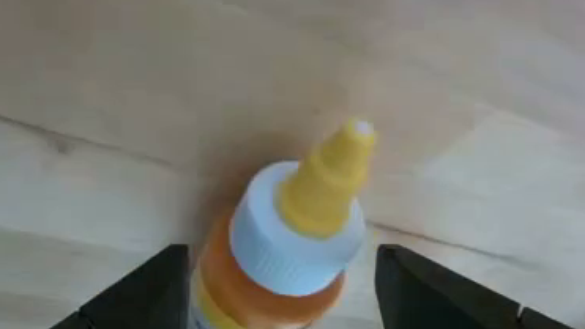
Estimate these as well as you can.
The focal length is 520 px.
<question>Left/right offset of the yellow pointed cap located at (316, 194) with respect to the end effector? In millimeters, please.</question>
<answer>4 mm to the right</answer>
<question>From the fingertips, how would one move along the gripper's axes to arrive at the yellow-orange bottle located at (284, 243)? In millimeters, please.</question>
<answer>2 mm to the left; 8 mm up; 2 mm back</answer>
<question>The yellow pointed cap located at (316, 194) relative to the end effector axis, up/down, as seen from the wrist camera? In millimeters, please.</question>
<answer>18 mm up</answer>
